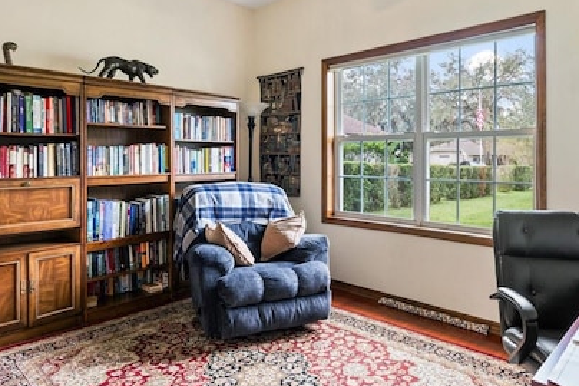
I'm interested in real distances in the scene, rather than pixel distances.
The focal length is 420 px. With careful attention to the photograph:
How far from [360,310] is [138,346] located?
1625mm

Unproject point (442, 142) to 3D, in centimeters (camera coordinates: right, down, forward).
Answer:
(118, -40, 325)

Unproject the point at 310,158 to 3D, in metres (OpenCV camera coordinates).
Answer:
(0.20, -0.34, 4.06)

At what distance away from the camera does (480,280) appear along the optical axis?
2.98m

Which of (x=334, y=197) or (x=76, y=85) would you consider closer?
(x=76, y=85)

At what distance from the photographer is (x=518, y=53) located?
111 inches

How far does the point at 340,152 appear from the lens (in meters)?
3.95

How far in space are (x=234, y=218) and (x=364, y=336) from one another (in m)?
1.31

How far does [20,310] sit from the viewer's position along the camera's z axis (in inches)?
112

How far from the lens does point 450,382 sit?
2.35 m

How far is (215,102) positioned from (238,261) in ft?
5.17

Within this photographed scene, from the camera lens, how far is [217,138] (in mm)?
3986

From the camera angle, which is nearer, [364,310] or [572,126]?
[572,126]

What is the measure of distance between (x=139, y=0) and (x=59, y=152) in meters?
1.57

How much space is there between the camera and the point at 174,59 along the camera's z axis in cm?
392

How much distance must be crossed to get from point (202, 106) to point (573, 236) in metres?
3.06

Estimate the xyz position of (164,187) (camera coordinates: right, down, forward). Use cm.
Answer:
(-107, -6, 364)

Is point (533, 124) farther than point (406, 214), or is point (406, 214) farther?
point (406, 214)

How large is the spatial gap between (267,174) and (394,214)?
1.47 m

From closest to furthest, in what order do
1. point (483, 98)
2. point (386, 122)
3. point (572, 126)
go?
point (572, 126), point (483, 98), point (386, 122)

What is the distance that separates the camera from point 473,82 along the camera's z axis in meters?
3.04

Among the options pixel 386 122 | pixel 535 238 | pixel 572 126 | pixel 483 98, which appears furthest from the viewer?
pixel 386 122

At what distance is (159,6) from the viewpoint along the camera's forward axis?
375 cm
